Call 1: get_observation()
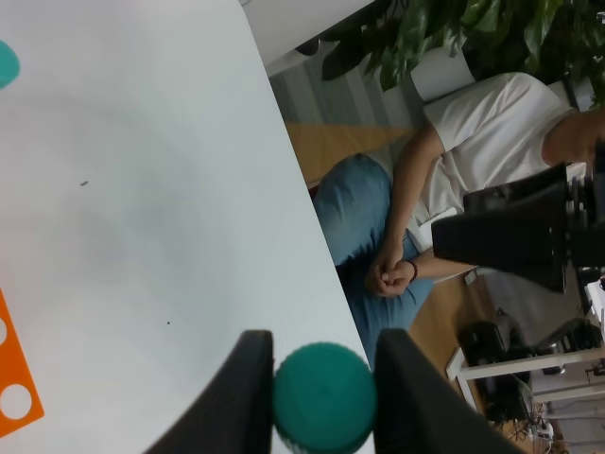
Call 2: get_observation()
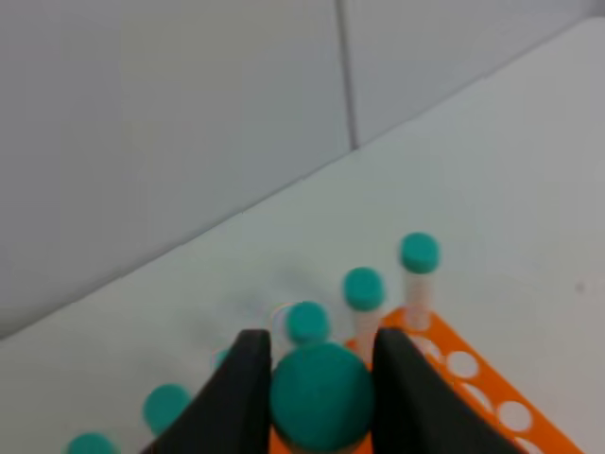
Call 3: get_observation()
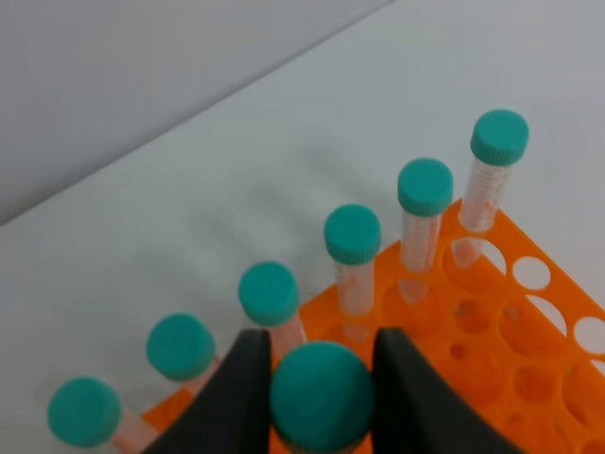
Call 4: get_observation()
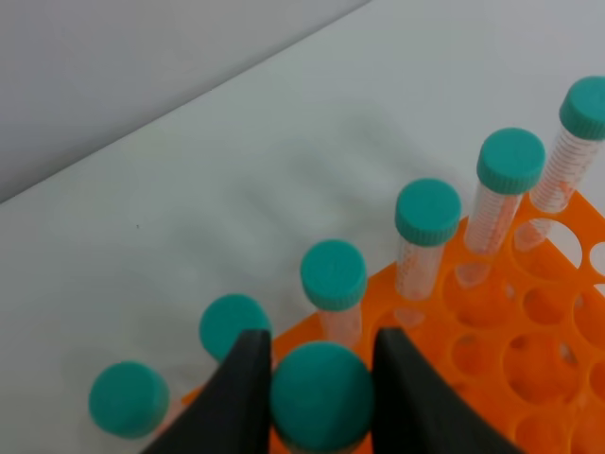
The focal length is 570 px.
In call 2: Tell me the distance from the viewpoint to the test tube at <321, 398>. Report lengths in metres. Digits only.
0.108

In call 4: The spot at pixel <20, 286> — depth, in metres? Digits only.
0.304

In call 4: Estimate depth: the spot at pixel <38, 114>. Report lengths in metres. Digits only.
0.318

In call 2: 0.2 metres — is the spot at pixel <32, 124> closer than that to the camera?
Nope.

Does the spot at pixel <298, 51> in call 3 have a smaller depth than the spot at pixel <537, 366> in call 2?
Nope.

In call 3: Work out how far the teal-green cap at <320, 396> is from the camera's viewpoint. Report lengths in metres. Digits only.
0.107

